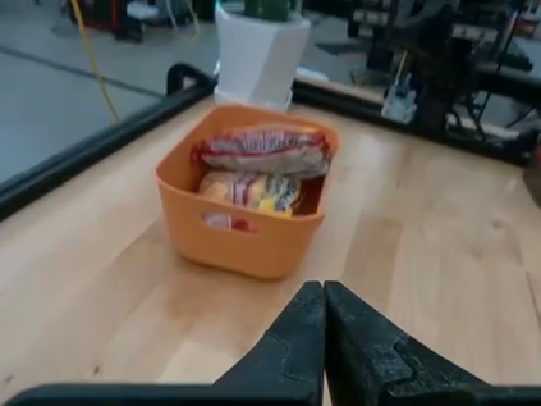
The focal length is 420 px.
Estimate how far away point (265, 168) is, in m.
0.41
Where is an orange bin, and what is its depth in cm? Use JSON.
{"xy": [262, 250], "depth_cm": 33.7}
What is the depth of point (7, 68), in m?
2.83
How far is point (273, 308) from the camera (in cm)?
34.1
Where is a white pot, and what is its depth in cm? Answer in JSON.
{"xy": [262, 45], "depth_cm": 57.7}
